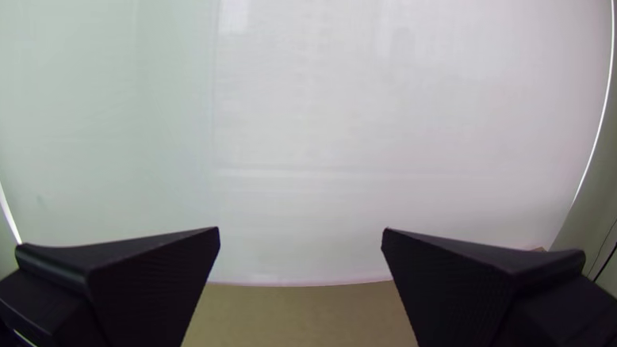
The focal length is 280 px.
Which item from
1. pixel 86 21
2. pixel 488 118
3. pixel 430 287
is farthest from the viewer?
pixel 488 118

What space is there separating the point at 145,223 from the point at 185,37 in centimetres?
32.7

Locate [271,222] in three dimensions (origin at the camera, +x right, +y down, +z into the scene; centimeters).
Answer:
(-6.4, 8.5, 46.9)

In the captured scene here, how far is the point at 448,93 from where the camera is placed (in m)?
0.420

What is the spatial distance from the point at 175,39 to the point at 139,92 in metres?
0.095

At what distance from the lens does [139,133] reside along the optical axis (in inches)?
14.22

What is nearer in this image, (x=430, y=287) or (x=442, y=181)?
(x=430, y=287)

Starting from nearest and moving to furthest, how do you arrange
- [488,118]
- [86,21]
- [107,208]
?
[86,21]
[107,208]
[488,118]

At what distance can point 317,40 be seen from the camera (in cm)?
35.1

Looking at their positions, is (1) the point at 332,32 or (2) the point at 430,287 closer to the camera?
(2) the point at 430,287

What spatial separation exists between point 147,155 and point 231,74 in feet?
0.608

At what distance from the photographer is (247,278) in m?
0.519

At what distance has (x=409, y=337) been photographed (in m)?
0.428

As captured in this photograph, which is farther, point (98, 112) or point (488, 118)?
point (488, 118)

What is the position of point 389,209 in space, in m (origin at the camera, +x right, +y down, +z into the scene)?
(0.154, 0.069, 0.503)

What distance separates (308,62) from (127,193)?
0.370 metres

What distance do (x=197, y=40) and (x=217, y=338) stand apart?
47.4 cm

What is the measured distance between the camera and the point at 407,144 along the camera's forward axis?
0.450m

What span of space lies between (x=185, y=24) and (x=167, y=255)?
13.97 inches

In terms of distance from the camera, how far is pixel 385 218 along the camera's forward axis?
20.10 inches

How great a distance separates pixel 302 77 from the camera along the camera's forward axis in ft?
1.219

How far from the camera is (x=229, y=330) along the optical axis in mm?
411

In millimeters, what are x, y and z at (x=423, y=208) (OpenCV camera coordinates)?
(234, 73, 521)
